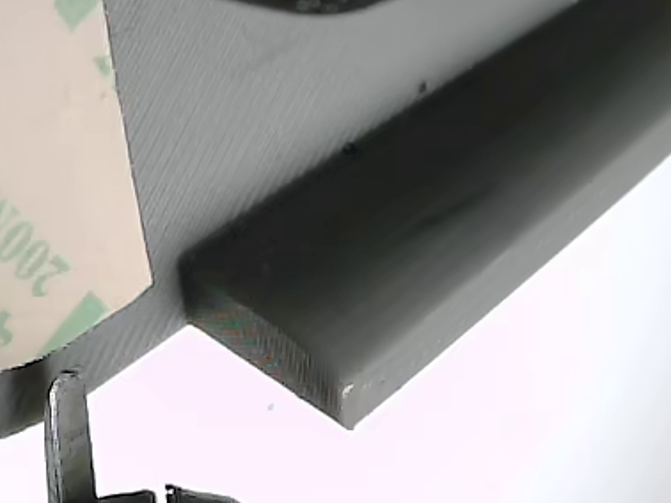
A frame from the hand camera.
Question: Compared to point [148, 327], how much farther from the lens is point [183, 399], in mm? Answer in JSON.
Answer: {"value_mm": 97}

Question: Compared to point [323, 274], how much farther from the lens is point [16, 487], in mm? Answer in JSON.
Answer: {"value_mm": 75}

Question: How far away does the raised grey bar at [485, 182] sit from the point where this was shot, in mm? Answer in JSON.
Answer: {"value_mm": 125}

